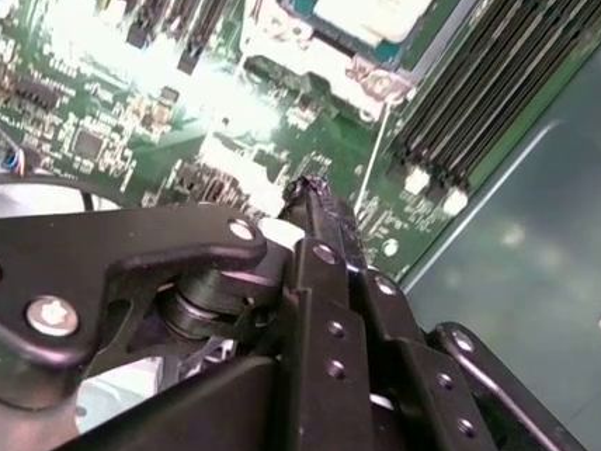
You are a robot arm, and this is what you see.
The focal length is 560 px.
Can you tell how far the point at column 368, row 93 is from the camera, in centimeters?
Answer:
About 23.5 centimeters
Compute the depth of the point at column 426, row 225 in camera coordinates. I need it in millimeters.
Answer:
About 270 millimeters
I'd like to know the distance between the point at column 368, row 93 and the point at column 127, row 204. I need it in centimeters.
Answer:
About 11.7 centimeters
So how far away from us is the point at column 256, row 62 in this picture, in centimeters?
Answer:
About 23.0 centimeters
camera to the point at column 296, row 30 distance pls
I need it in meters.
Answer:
About 0.219 meters
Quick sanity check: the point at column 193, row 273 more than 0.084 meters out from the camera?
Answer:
Yes
